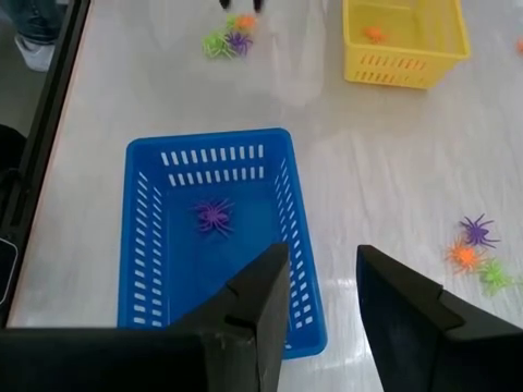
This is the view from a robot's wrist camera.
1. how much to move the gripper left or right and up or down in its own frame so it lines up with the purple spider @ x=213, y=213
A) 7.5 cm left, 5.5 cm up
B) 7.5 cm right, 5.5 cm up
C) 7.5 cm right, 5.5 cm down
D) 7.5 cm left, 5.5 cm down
D
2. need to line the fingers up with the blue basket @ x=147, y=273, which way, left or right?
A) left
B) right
A
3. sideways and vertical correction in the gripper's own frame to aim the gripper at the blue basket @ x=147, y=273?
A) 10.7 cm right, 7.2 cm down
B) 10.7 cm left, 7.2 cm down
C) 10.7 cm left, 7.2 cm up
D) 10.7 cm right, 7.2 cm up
B
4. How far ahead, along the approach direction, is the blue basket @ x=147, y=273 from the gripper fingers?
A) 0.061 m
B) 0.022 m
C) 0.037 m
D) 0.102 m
D
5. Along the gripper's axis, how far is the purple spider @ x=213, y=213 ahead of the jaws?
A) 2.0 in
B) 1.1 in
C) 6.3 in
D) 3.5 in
C
